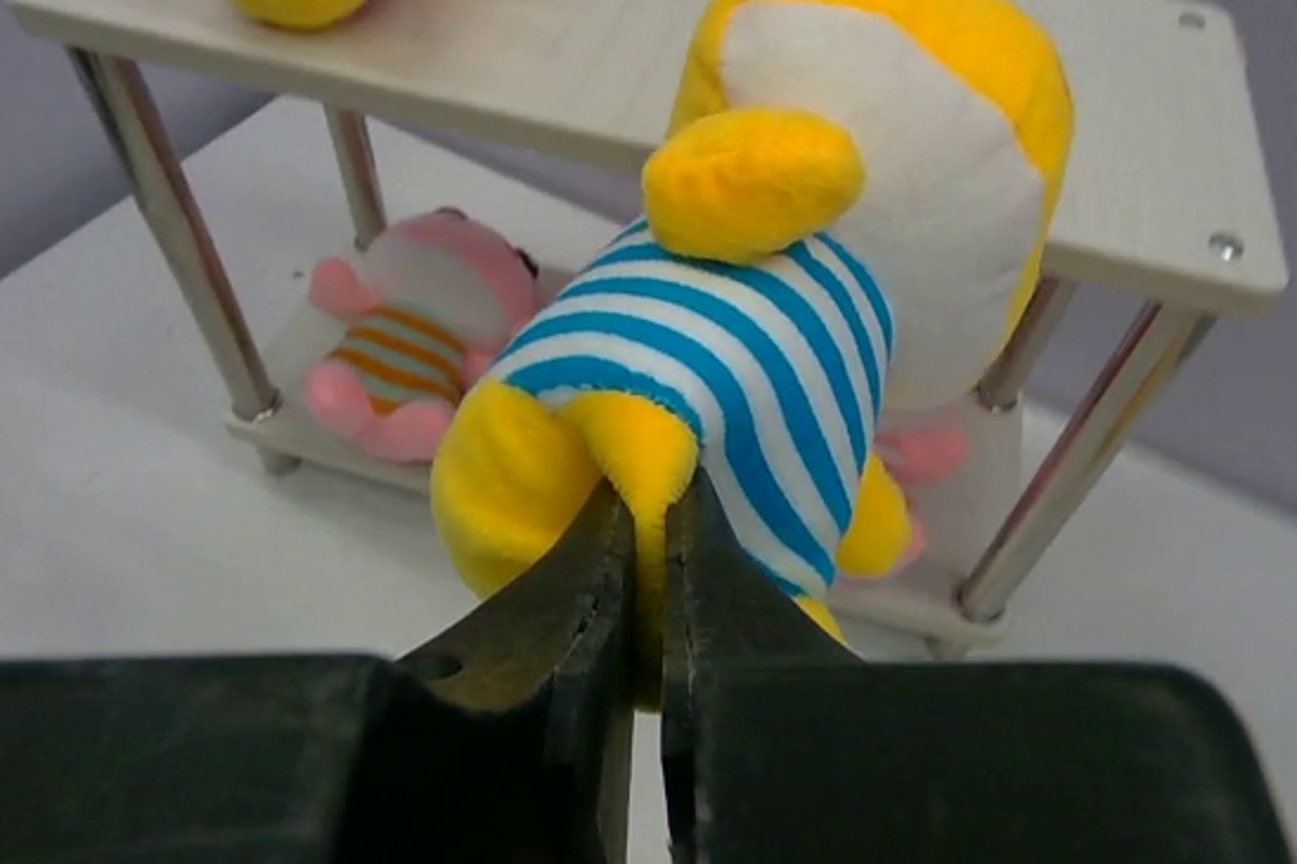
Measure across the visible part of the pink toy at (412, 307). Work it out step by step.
True span ≈ 15.1 cm
Endpoints: (328, 426), (474, 222)
Apparent span = √((474 − 328)² + (426 − 222)²) = 251 px
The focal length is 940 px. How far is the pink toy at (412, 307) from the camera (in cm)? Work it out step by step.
Distance from the camera = focal length × true span / apparent span = 940 × 15.1 / 251 = 56.5 cm
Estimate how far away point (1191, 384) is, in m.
0.65
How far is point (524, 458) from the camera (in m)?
0.14
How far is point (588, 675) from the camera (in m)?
0.07
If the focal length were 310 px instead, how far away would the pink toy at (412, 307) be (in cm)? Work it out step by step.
Distance from the camera = focal length × true span / apparent span = 310 × 15.1 / 251 = 18.6 cm
